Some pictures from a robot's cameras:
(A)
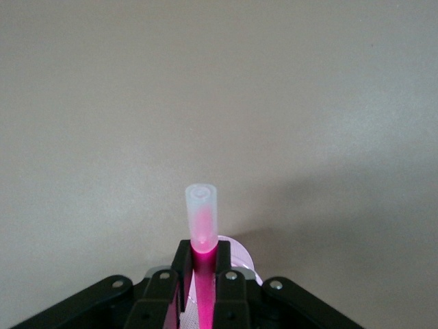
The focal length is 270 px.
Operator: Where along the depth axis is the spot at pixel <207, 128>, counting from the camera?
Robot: ~311mm
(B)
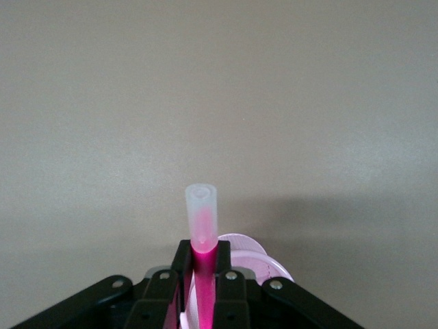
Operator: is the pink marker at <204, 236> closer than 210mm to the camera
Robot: yes
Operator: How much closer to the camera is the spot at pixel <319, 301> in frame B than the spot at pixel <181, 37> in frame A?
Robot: 220mm
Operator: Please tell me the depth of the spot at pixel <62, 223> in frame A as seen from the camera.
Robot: ~308mm
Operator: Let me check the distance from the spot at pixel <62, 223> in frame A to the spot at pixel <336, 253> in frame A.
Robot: ~317mm
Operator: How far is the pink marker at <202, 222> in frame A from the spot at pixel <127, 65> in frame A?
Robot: ~263mm
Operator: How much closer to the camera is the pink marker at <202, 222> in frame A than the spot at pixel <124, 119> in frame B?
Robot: 170mm
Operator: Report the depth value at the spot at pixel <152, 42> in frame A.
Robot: ~321mm
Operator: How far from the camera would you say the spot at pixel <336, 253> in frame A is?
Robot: ~294mm
